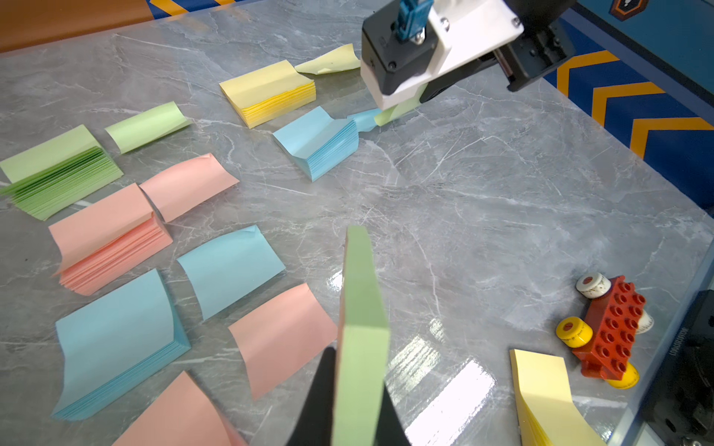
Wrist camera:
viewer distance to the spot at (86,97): 30 centimeters
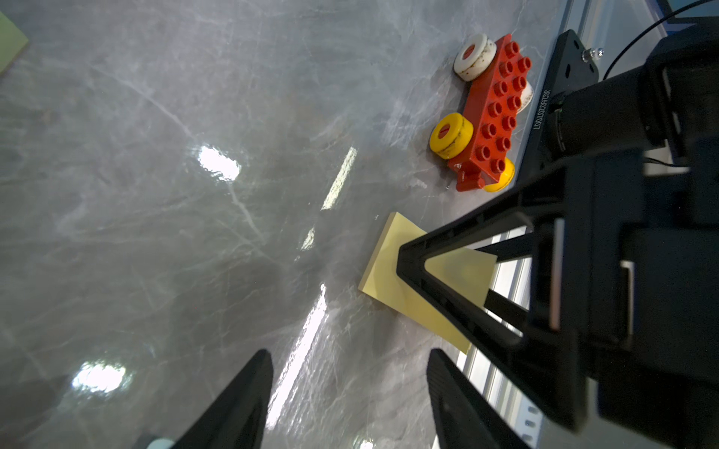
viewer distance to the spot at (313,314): 15 centimeters
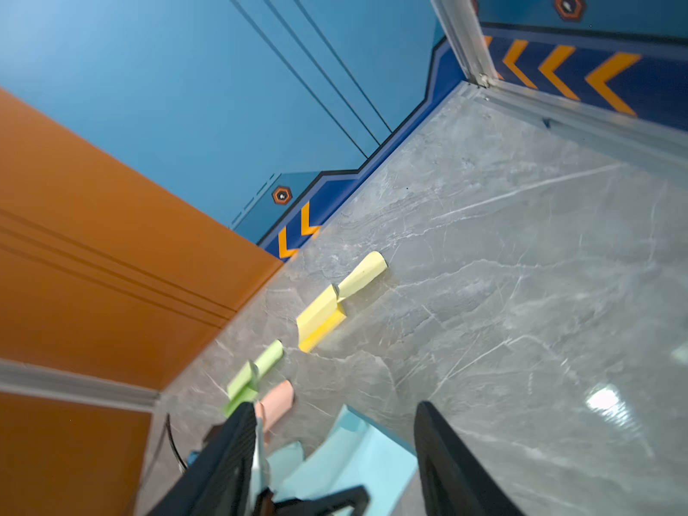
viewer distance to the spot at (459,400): 34 centimeters
